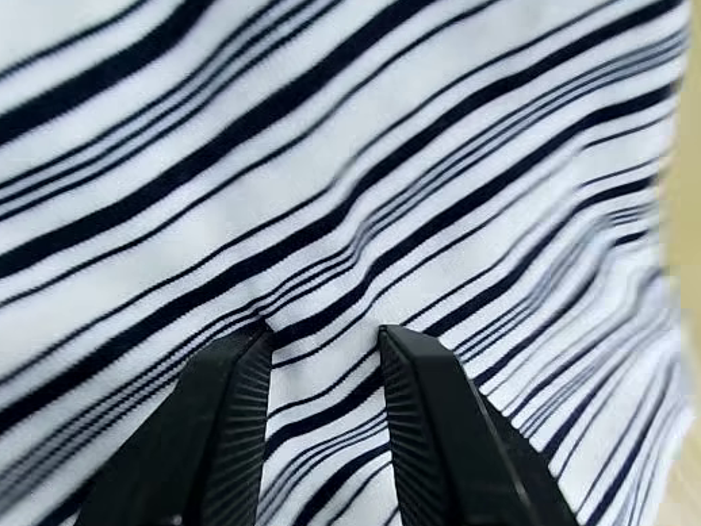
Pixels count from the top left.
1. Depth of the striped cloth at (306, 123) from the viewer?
0.094m
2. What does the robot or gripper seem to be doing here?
Handling or picking up fabric
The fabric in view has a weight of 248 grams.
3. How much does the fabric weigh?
The fabric weighs 248 grams.
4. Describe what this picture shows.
A white cloth with dark navy or black stripes fills most of the view, with some soft folds in it. Two black ridged gripper fingers reach in from the bottom edge. A blurry tan surface shows along the right side.
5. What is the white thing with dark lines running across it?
A piece of striped fabric
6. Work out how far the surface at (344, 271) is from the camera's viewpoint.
0.102m
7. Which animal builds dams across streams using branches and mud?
The beaver
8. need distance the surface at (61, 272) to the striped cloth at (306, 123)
0.059m
